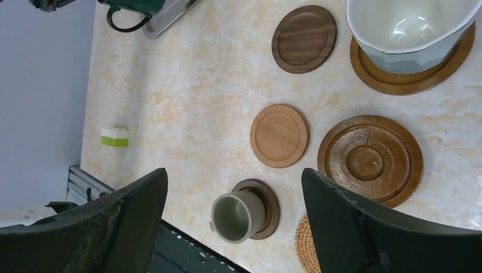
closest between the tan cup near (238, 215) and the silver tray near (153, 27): The tan cup.
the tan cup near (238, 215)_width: 8 cm.
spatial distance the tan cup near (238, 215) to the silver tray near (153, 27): 42 cm.
